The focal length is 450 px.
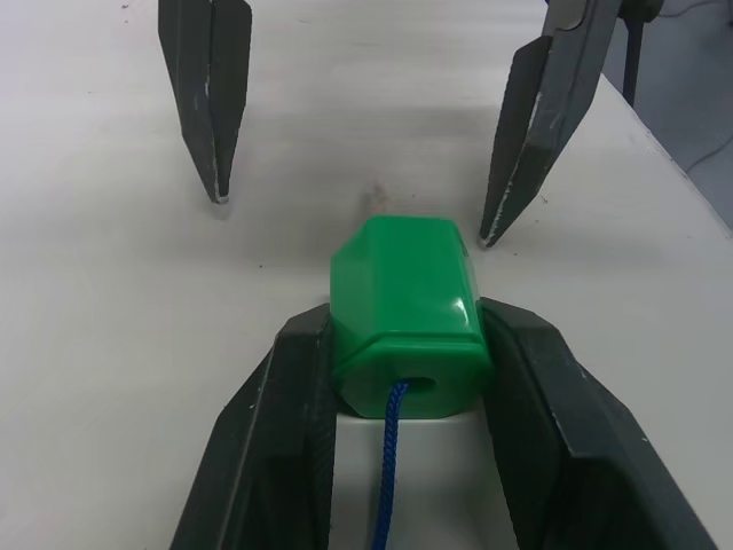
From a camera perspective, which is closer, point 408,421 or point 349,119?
point 408,421

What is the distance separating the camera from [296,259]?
0.372 ft

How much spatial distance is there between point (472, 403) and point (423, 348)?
25 millimetres

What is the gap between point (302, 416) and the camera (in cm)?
6.2

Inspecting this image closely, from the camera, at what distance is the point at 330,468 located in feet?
0.244

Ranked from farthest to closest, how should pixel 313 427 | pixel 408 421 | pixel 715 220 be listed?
pixel 715 220 → pixel 408 421 → pixel 313 427

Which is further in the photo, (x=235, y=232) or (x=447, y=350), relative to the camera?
(x=235, y=232)

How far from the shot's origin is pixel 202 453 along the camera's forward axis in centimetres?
8.5

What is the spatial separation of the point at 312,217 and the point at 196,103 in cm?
3.9

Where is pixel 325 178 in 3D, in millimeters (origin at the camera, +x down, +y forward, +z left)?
(-28, 131, 12)

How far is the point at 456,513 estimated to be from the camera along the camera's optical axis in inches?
3.19

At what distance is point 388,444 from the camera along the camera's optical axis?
0.275 ft

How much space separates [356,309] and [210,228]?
0.181 feet

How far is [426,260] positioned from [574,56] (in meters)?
0.054

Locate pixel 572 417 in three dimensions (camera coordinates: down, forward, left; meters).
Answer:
(0.019, 0.061, -0.028)

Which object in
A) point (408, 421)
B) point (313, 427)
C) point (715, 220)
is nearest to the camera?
point (313, 427)

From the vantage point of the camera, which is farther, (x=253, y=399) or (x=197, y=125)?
(x=197, y=125)

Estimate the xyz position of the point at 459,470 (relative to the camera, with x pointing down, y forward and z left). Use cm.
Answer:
(3.7, 8.6, -1.8)

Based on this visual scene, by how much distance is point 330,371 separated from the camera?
0.262ft

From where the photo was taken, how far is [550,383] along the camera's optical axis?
0.215 ft

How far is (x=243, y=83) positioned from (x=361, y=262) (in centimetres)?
6.0

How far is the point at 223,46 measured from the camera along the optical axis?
10.4cm

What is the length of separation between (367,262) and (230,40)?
0.064m
